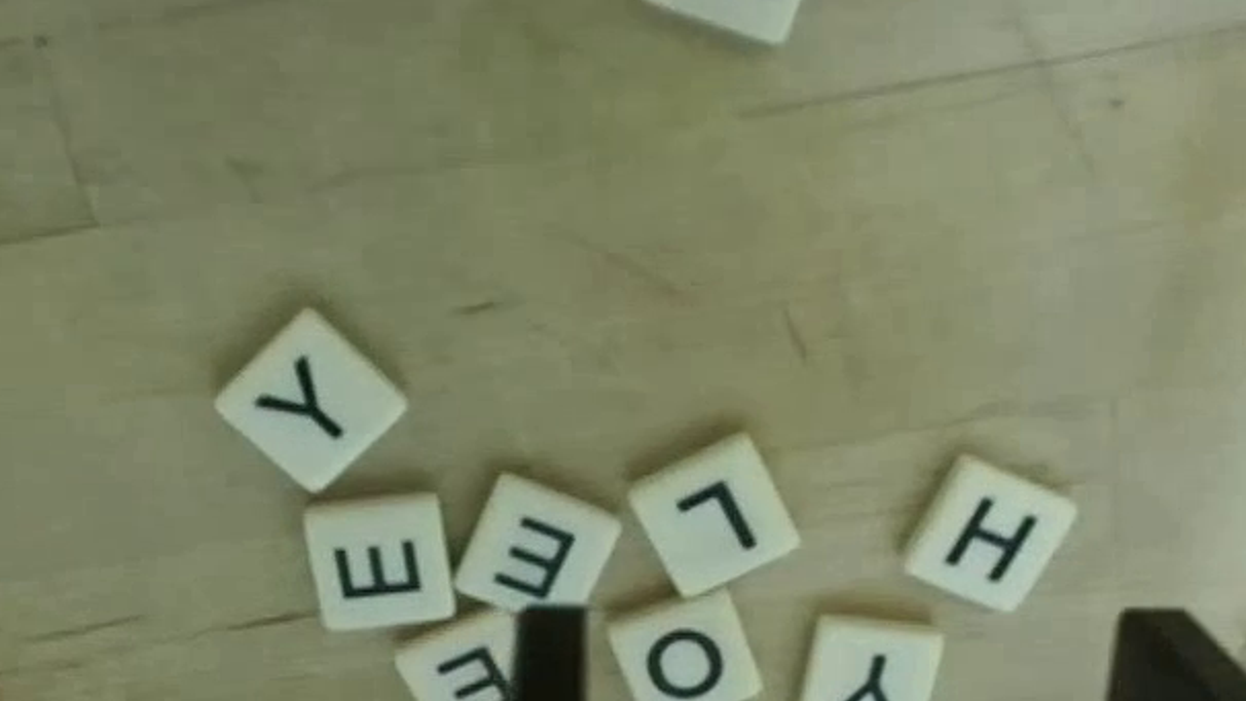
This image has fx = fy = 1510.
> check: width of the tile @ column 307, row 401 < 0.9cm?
No.
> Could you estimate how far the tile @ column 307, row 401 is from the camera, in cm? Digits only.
20.2
